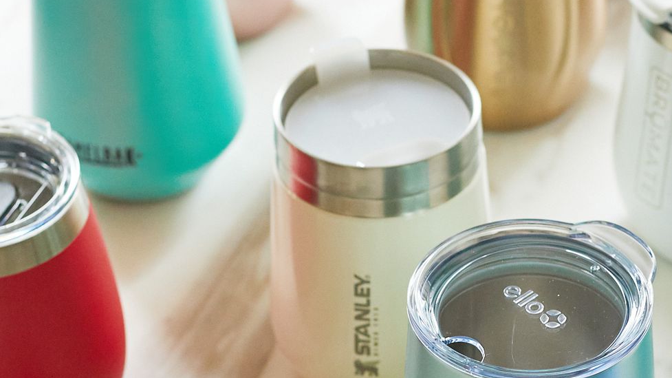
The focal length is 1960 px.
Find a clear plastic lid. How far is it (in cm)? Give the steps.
Position in the image: (534, 299)
Endpoints: (408, 309), (650, 290)
Size in the image = sqrt((650 - 408)^2 + (309 - 290)^2) = 243 px
Real size ≈ 8.5 cm
Distance = focal length * real size / size in the image = 1960 * 8.5 / 243 = 68.6 cm
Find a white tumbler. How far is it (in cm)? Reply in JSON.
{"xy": [366, 208], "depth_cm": 74.5}
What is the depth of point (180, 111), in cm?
86.7
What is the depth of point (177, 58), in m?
0.854
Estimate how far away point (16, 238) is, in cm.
70.3
